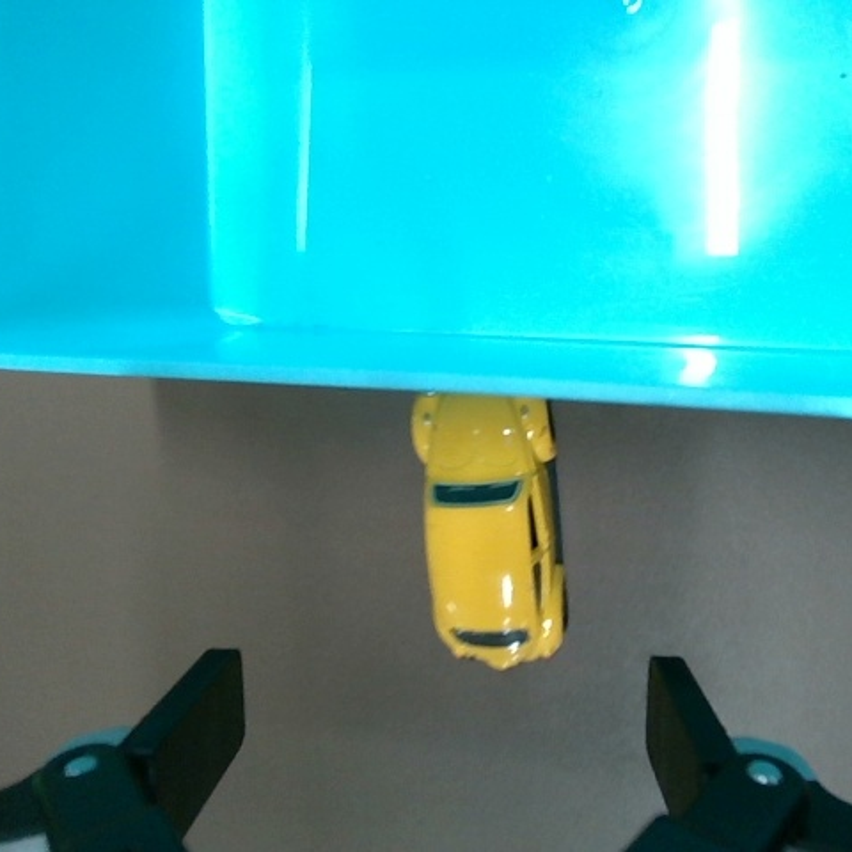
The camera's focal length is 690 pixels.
What's the offset between my fingertips and the yellow beetle car at pixel <487, 448>, per axis of my own frame? Tell me briefly. Answer: 0.9 cm to the right, 5.1 cm up and 7.2 cm forward.
Compute the distance between the fingertips and the teal bin at pixel <758, 205>. Answer in a sentence. Answer: The fingertips are 17.7 cm from the teal bin at pixel <758, 205>.
